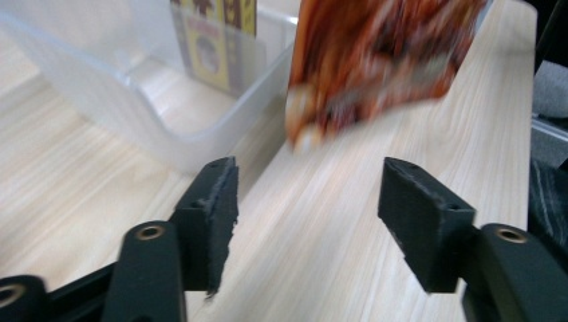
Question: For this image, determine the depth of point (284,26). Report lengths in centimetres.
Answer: 19.9 centimetres

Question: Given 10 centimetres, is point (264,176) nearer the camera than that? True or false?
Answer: false

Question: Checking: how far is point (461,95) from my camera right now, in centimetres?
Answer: 27.2 centimetres

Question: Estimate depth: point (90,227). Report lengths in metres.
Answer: 0.175 metres

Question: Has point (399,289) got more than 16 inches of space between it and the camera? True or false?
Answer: false

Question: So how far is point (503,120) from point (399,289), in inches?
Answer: 7.5 inches

